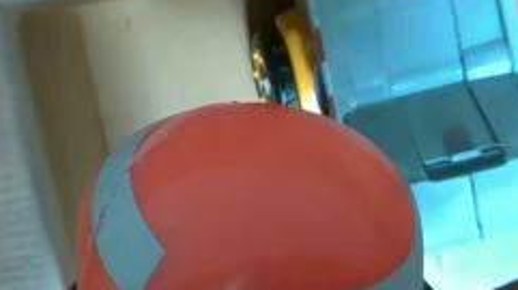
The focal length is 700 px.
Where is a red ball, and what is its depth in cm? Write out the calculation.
Pixel: (252, 241)
Opposite edges: (80, 273), (420, 273)
Size in the image = 420 - 80 = 340 px
Actual size: about 3.6 cm
Distance from the camera = focal length * actual size / size in the image = 700 * 3.6 / 340 = 7.4 cm
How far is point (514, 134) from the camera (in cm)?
14.6
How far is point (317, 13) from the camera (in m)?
0.156
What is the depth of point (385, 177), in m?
0.080
